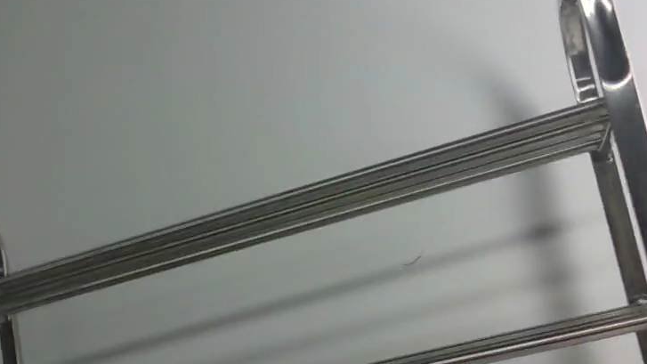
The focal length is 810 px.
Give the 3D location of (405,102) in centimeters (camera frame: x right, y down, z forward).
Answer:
(8.1, -7.8, 81.3)

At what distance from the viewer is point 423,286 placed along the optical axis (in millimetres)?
760

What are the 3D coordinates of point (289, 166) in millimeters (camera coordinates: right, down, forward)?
(-35, -16, 836)

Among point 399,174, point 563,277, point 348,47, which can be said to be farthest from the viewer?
point 348,47

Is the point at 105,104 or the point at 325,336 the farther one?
the point at 105,104

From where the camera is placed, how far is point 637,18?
0.765m

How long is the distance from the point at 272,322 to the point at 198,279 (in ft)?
0.312

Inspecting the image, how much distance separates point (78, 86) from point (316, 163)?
31.4cm

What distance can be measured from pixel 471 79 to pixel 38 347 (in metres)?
0.545

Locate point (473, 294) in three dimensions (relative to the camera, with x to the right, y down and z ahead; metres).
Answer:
(0.137, 0.103, 0.745)

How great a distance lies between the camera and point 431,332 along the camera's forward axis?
750 millimetres

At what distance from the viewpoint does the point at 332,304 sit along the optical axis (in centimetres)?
78.2

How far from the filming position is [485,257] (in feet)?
2.452

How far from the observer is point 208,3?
2.980 feet

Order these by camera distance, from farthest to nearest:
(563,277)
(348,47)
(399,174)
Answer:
(348,47)
(563,277)
(399,174)

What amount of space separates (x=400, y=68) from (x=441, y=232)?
175 millimetres

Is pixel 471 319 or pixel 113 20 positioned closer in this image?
pixel 471 319

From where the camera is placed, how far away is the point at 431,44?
32.23 inches

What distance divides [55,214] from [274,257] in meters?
0.282

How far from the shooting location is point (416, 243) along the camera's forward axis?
76.9 cm

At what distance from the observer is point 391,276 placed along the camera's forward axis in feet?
2.527

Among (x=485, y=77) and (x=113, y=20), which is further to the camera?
(x=113, y=20)

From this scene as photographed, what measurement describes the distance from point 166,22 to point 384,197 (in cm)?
43.3
